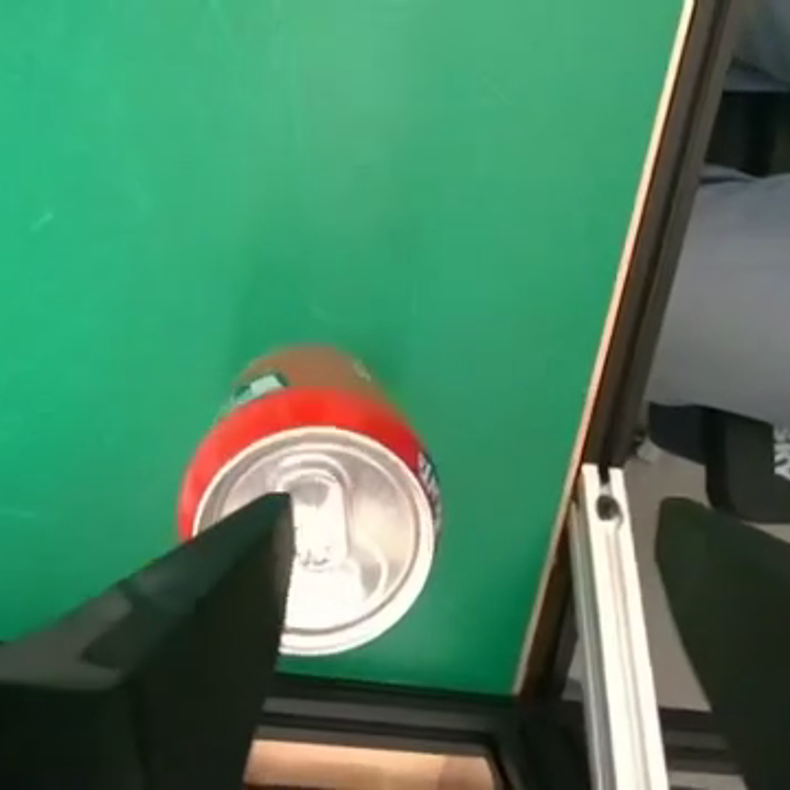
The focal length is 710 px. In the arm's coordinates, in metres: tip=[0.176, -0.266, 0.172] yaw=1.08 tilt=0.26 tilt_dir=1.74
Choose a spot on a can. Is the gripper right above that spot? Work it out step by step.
Can: at (310, 437)
Where the gripper would land: (405, 439)
Offset right in the picture ≈ -0.022 m
Offset up in the picture ≈ 0.003 m
Picture right, in the arm's axes = (cos(yaw), sin(yaw)) = (cos(1.08), sin(1.08)) = (0.471, 0.882)
Picture up, in the arm's axes = (-sin(yaw), cos(yaw)) = (-0.882, 0.471)
Move = offset right · picture right + offset up · picture up = -0.022 · (0.471, 0.882) + 0.003 · (-0.882, 0.471) = (-0.013, -0.018) m
New position = tip + move = (0.176, -0.266) + (-0.013, -0.018) = (0.163, -0.284) m
Length of the move = √((-0.013)² + (-0.018)²) = 0.022 m
Lined up (within 0.02 m)? 0.022 ≥ 0.02, so no
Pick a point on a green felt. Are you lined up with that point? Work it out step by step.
Green felt: at (58, 198)
Where the gripper would land: (405, 439)
Offset right in the picture ≈ -0.100 m
Offset up in the picture ≈ 0.064 m
Picture right, in the arm's axes = (cos(yaw), sin(yaw)) = (cos(1.08), sin(1.08)) = (0.471, 0.882)
Picture up, in the arm's axes = (-sin(yaw), cos(yaw)) = (-0.882, 0.471)
Move = offset right · picture right + offset up · picture up = -0.100 · (0.471, 0.882) + 0.064 · (-0.882, 0.471) = (-0.104, -0.058) m
New position = tip + move = (0.176, -0.266) + (-0.104, -0.058) = (0.072, -0.324) m
Length of the move = √((-0.104)² + (-0.058)²) = 0.119 m
Lined up (within 0.02 m)? 0.119 ≥ 0.02, so no
